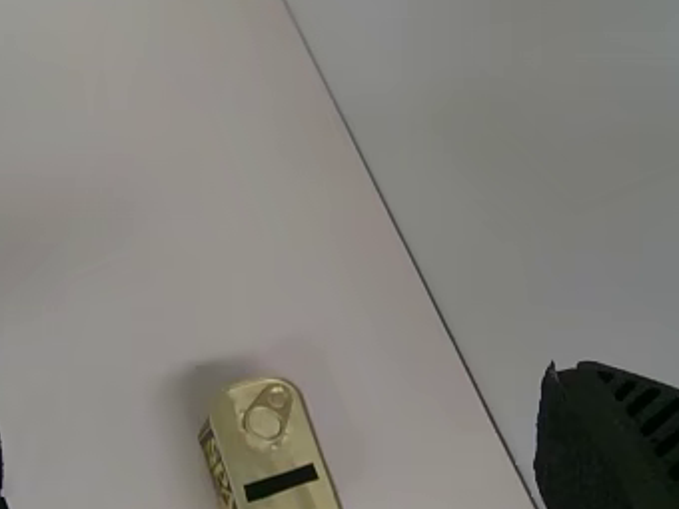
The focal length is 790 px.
The spot at pixel (630, 54) is less than 15 centimeters from camera, true?
=> Nope
Quick one: depth of the spot at pixel (572, 80) (centimetres)? Digits only.
=> 41.4
Checking: how far is the spot at pixel (422, 50) from my camera right now (centimetres)? Digits only.
=> 51.0
